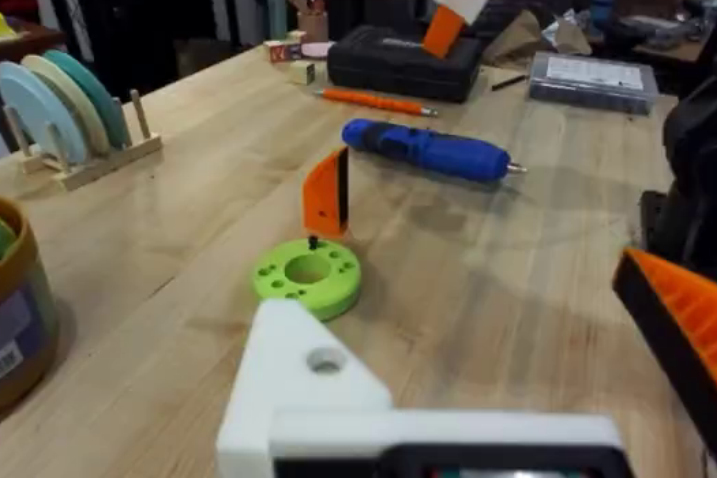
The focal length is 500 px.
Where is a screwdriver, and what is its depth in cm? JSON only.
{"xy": [468, 158], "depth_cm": 55.1}
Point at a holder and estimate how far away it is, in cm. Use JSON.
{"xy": [104, 160], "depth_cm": 54.3}
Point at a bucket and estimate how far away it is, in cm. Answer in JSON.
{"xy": [7, 320], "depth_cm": 28.5}
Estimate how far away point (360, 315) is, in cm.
39.3
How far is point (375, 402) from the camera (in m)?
0.117
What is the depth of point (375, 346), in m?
0.367
